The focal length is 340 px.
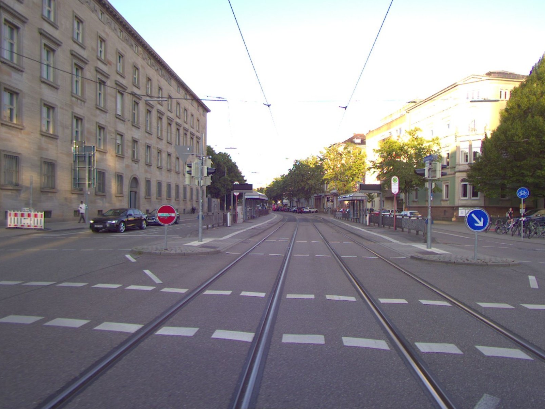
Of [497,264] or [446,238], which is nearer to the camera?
[497,264]

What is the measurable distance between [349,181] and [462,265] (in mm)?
56916

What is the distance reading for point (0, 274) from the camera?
7.13 meters

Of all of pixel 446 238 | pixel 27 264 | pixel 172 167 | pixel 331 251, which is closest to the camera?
pixel 27 264

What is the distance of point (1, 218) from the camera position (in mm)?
21672

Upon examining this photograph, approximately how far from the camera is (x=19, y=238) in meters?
15.7

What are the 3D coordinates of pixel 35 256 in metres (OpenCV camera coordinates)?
(-6.84, 1.45, 9.57)

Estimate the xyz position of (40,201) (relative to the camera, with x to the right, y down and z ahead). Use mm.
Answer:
(-17502, -181, 25031)

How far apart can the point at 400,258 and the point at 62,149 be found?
91.2ft

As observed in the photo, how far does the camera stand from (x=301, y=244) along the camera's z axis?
13615mm

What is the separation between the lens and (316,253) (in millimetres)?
10963

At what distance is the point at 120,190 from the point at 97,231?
18.0 meters

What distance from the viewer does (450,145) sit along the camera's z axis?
41.8 metres

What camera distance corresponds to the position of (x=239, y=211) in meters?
30.7

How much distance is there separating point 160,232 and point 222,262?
34.5ft

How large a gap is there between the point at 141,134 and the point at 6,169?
19.4 metres

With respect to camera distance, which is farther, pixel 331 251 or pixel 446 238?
pixel 446 238

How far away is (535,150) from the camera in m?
32.6

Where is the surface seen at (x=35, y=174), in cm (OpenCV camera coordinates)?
(-1749, -213, 2452)

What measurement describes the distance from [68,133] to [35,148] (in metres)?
3.90

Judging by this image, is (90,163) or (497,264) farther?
(90,163)

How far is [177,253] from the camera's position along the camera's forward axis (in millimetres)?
10097

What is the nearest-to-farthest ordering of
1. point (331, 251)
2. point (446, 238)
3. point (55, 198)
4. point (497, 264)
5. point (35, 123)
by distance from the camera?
point (497, 264)
point (331, 251)
point (446, 238)
point (35, 123)
point (55, 198)
